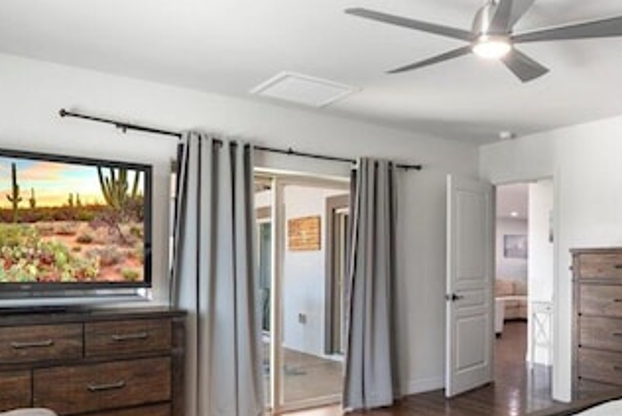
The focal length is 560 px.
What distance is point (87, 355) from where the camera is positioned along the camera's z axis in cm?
344

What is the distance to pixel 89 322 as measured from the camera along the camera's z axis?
3.45 meters

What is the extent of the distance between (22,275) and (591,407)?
3.21 meters

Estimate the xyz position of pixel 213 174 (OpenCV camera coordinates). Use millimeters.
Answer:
(-653, -224, 4227)

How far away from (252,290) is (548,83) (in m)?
2.55

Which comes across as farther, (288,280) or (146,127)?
(288,280)

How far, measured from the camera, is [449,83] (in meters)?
3.78

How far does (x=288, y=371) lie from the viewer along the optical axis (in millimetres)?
5755

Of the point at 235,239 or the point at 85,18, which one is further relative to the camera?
the point at 235,239

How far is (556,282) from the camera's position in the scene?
15.6ft

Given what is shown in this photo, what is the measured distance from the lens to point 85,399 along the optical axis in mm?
3409

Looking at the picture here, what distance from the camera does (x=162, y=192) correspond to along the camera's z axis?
4.17 m

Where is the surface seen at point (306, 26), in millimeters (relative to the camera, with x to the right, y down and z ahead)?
(2, -937, 3059)

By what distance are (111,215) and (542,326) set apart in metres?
4.90

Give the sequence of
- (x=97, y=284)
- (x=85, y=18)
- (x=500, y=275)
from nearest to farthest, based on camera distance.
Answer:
(x=85, y=18), (x=97, y=284), (x=500, y=275)

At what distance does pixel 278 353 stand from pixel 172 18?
2651mm

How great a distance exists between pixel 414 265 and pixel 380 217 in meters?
0.68

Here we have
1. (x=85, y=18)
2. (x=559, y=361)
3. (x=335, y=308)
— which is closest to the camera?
(x=85, y=18)

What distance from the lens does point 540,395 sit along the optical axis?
4784mm

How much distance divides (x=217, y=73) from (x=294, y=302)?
3.50 metres

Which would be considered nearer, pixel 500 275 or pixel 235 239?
pixel 235 239

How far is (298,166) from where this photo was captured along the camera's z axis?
469 cm

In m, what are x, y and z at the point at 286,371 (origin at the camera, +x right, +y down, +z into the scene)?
(-0.21, 1.67, 5.74)
